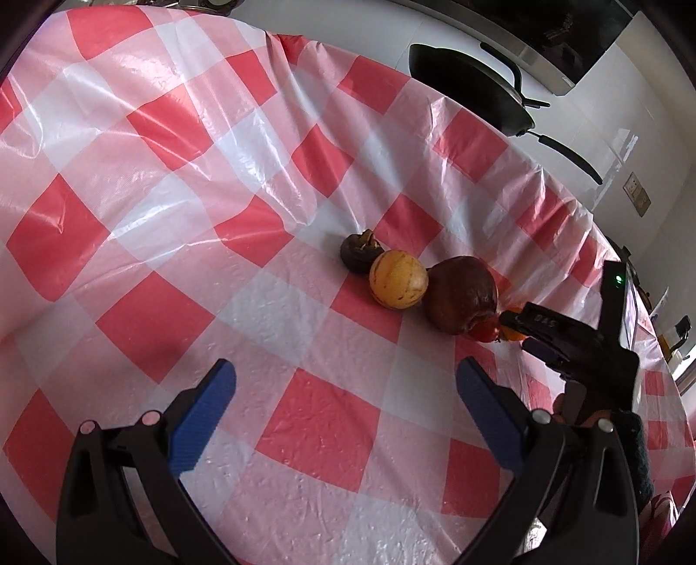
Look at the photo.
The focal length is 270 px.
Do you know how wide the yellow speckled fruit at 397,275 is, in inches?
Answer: 1.7 in.
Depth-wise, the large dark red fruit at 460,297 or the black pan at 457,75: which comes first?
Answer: The large dark red fruit.
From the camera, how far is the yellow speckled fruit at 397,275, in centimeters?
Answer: 18.9 cm.
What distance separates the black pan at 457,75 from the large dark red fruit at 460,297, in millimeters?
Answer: 407 mm.
